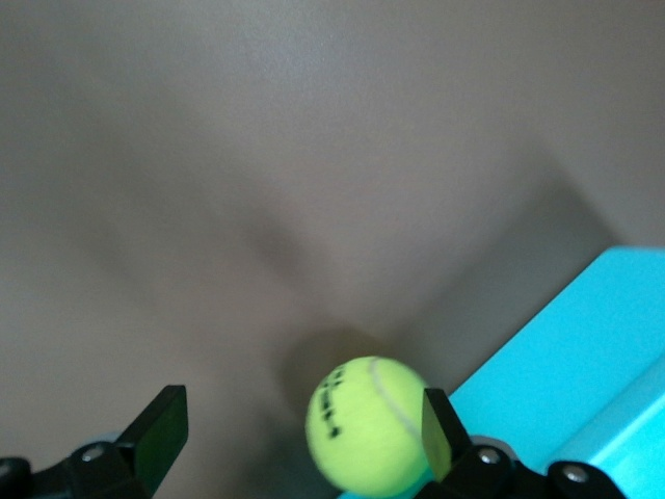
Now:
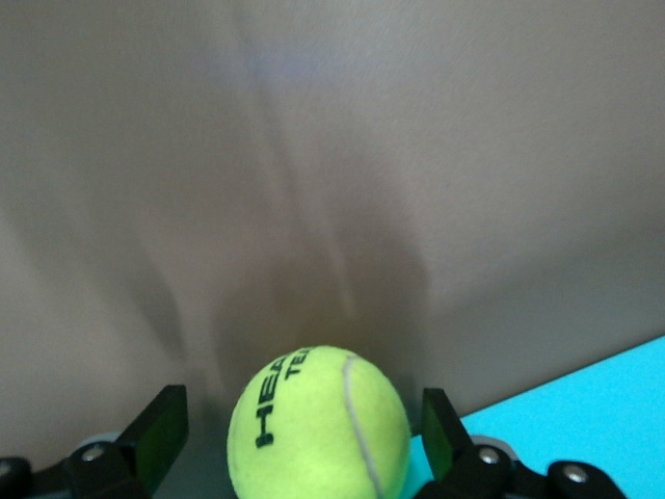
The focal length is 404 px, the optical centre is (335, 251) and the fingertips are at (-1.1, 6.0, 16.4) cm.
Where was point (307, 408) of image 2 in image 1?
[354, 403]
